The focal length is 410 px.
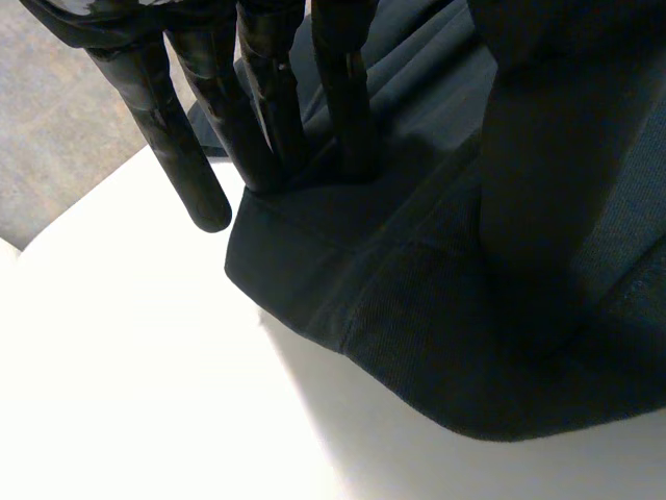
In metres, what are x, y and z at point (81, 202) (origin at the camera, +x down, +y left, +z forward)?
(-0.077, 0.379, 0.609)

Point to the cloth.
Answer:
(416, 345)

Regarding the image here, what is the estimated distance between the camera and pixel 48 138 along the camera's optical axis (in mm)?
621

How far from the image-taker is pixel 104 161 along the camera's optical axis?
66.5 cm

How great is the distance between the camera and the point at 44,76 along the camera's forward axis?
588 mm

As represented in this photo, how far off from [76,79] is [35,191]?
7.39 inches

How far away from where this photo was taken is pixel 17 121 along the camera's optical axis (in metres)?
0.597

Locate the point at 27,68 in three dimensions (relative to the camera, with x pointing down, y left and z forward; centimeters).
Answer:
(-26.4, 43.6, 57.6)

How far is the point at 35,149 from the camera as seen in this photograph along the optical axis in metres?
0.620

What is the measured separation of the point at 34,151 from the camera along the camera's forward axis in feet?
2.038

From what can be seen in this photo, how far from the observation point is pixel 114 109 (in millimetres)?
641

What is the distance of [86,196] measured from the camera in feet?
2.037
